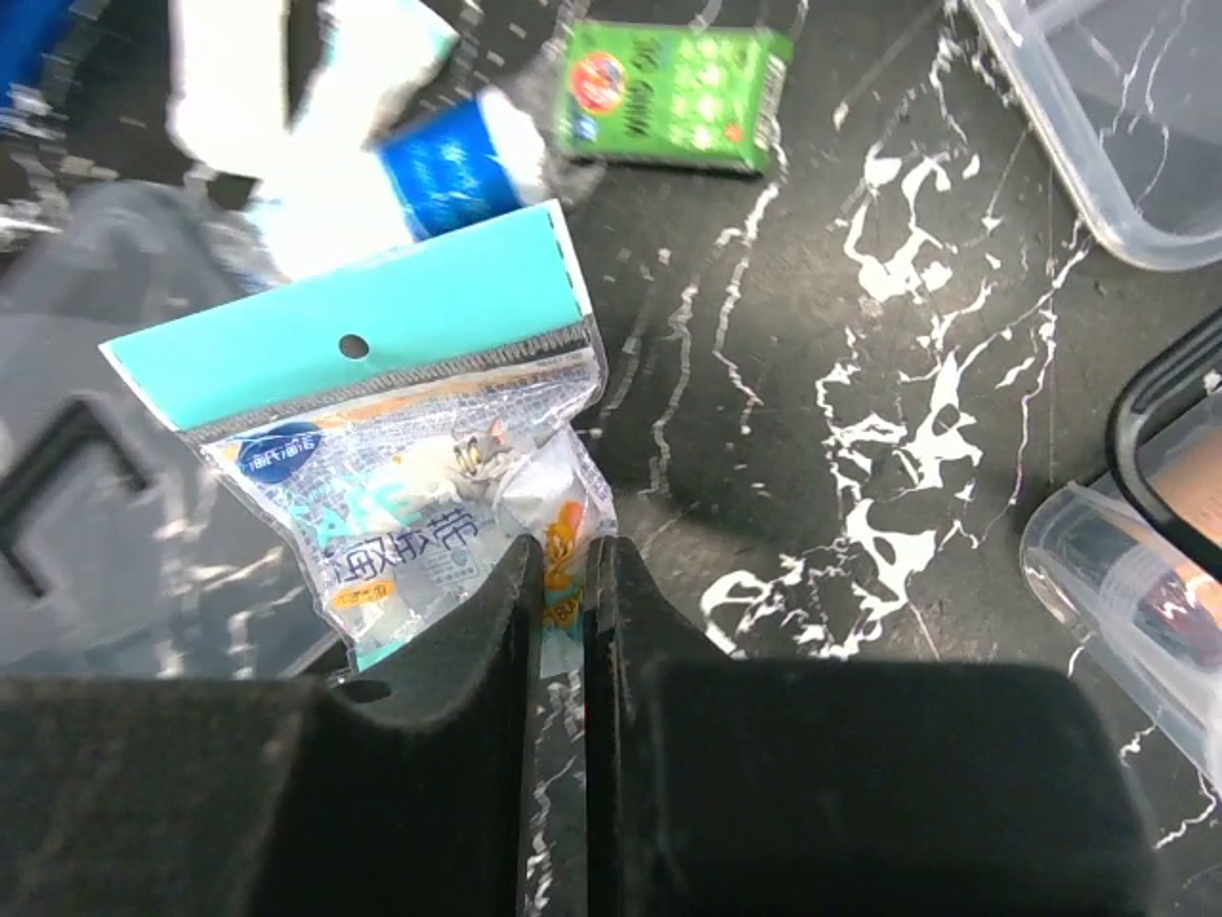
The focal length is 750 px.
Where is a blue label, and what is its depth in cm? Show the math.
Position in the image: (447, 172)
Edges: (399, 196), (495, 153)
Span in the image = sqrt((495 - 399)**2 + (196 - 153)**2) = 105 px
Physical span ~ 3.0 cm
Depth = focal length * physical span / span in the image = 750 * 3.0 / 105 = 21.4 cm
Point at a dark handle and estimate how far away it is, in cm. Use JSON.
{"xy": [79, 428], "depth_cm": 25.9}
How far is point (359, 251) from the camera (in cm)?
21.6
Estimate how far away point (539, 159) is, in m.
0.207
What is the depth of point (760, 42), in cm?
19.4
